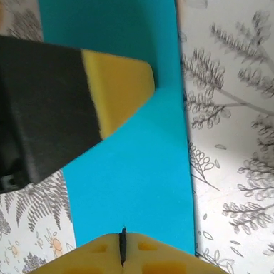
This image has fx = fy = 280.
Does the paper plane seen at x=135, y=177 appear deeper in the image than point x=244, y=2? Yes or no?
yes
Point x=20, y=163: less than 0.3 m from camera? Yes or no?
yes
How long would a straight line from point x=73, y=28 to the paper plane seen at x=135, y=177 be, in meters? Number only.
0.094
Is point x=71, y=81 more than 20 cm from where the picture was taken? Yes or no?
no
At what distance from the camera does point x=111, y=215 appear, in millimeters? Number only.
172
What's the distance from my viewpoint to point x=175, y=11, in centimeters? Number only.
12.3
